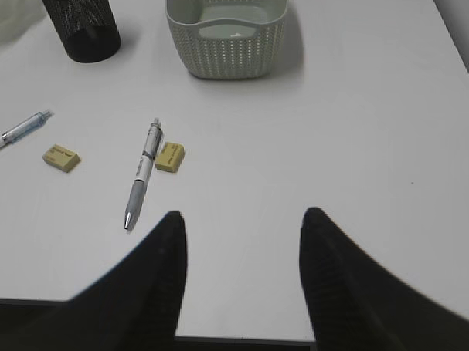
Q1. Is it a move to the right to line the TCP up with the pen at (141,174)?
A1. No.

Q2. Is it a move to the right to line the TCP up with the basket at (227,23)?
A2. No.

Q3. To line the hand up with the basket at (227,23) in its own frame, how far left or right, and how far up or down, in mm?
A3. left: 13, then up: 35

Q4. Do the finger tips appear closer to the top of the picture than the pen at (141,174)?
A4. No.

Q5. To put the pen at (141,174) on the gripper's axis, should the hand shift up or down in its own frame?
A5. down

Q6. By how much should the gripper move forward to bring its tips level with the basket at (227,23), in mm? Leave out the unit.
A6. 358

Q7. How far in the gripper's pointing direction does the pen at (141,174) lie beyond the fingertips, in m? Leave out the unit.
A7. 0.256

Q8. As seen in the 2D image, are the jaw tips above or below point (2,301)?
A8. Above.

